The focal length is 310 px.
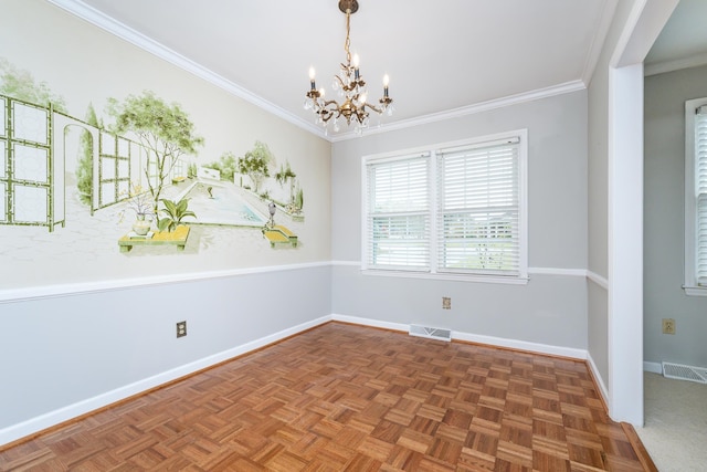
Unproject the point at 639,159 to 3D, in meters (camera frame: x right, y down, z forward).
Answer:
(1.65, -0.44, 1.79)

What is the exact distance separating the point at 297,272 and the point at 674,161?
11.8 ft

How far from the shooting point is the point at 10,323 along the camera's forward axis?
1.69 m

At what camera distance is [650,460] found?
1.52 m

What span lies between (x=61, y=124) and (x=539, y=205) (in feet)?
12.4

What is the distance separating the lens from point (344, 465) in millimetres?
1526

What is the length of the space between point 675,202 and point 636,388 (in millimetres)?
1603

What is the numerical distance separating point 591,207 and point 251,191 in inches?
122

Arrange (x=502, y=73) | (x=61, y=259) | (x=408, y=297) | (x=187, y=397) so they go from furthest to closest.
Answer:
(x=408, y=297)
(x=502, y=73)
(x=187, y=397)
(x=61, y=259)

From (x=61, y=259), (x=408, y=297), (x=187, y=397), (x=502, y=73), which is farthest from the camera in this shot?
(x=408, y=297)

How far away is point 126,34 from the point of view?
214 cm

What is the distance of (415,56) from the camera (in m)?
2.46

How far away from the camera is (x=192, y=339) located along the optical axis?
257 centimetres

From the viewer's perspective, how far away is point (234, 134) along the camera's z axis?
294 centimetres

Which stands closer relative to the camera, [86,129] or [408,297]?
[86,129]

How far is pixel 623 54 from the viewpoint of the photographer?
1.73m

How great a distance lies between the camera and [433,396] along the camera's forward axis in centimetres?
220

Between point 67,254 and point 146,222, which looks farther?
point 146,222

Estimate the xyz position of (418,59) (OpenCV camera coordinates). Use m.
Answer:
(0.52, -1.43, 2.50)

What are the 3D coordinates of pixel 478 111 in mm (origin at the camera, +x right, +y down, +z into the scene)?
(1343, -1337, 3309)

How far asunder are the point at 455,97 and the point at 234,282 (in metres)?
2.85

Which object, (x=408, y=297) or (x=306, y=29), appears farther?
(x=408, y=297)

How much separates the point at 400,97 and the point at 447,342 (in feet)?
8.58
